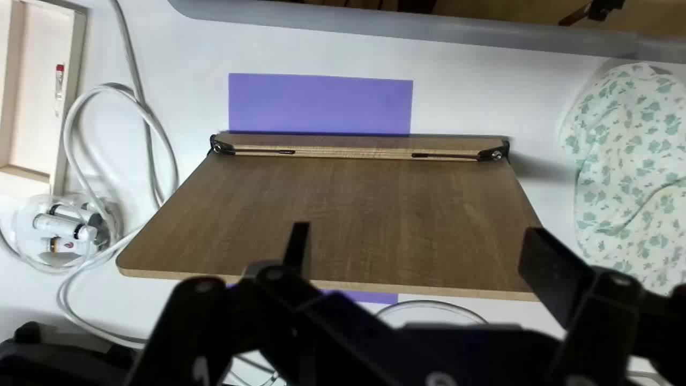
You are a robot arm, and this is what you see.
In the picture, would the wooden tray at pixel (420, 221) be moved right or left to get to the cloth at pixel (623, 132)? -> right
In this photo, would you say the wooden tray at pixel (420, 221) is down or up from the cloth at pixel (623, 132)? -> down
